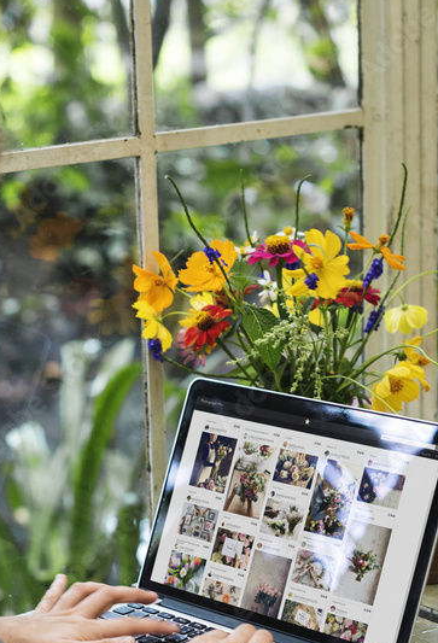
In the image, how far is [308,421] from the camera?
1395 millimetres

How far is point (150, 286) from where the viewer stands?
5.02 ft

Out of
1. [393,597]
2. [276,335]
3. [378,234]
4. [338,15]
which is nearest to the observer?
[393,597]

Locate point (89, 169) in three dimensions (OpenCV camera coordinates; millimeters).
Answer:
(-264, -310, 2307)

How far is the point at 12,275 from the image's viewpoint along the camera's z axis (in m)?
2.21

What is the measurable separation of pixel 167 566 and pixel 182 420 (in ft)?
0.64

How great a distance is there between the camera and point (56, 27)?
11.3ft

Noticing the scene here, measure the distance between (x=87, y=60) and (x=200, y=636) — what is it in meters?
2.61

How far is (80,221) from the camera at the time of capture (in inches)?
75.8

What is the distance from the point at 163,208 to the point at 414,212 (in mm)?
787

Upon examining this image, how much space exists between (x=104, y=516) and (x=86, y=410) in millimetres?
217

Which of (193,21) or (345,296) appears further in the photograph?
(193,21)

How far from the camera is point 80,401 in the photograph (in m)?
2.29

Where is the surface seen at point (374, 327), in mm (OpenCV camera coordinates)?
(217, 9, 1585)

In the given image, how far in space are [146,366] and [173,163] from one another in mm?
1261

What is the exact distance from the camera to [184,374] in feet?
9.32

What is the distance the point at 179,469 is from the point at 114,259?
2.06ft

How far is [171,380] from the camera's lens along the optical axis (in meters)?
2.73

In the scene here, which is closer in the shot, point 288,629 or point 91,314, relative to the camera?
point 288,629

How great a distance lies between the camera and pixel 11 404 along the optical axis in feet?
9.37

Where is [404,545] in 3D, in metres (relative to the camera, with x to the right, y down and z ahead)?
(0.21, 0.26, 1.28)

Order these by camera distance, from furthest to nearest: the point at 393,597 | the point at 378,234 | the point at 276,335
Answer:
the point at 378,234 → the point at 276,335 → the point at 393,597

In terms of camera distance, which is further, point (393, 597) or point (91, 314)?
point (91, 314)
